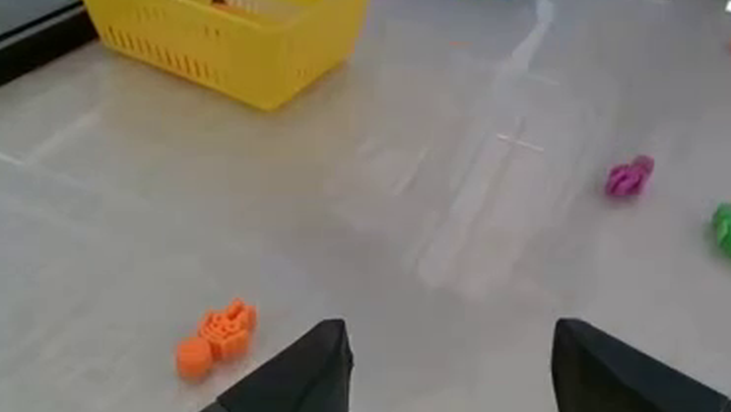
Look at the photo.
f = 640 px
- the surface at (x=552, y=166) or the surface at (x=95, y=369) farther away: The surface at (x=552, y=166)
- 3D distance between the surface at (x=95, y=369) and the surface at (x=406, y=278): 12.9 centimeters
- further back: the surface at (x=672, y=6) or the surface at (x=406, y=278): The surface at (x=672, y=6)
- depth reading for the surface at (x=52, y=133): 33.7 centimeters
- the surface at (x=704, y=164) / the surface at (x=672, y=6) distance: 26.3 centimeters
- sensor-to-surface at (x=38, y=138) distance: 33.1 centimeters
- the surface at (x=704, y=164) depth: 38.0 centimeters
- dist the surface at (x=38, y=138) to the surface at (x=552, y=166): 27.5 centimeters
